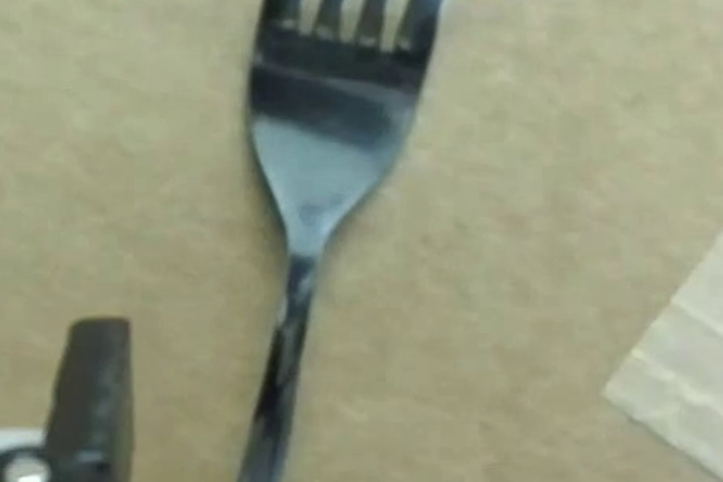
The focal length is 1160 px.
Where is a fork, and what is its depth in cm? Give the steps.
Pixel: (333, 83)
Edges: (249, 119), (394, 159)
Span in pixels = √((394 − 249)² + (159 − 119)²) = 150 px
True span ≈ 2.3 cm
Depth = focal length × true span ÷ span in pixels = 1160 × 2.3 ÷ 150 = 17.8 cm
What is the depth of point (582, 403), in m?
0.19
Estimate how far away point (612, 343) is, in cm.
18.7
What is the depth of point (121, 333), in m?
0.15
